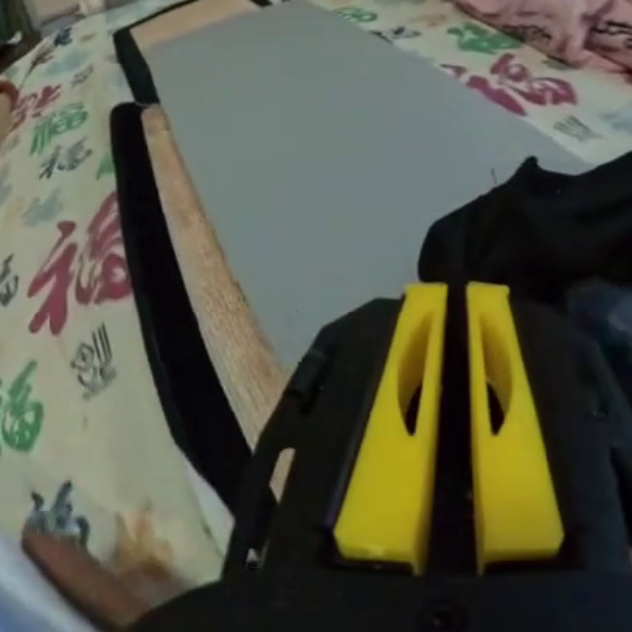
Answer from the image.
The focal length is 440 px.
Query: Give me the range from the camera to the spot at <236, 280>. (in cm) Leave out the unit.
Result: 55.5
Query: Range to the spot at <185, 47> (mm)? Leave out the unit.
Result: 1092
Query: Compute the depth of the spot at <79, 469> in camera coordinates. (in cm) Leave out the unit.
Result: 46.5
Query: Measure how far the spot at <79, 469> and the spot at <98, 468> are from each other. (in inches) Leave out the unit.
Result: 1.2
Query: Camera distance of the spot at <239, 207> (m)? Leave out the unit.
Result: 0.636
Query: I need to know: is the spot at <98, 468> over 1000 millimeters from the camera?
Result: No.
